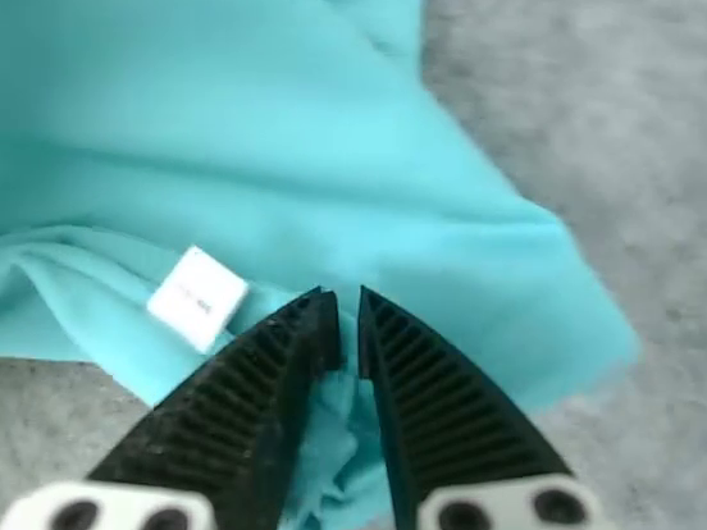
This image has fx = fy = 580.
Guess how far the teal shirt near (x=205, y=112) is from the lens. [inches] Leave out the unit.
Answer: 6
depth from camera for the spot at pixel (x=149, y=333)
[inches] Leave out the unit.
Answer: 6
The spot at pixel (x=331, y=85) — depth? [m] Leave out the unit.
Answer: 0.14
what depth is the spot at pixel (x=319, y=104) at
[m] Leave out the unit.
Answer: 0.14
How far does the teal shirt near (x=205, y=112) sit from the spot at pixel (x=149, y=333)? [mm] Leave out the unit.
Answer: 59
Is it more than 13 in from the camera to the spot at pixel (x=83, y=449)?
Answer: nope
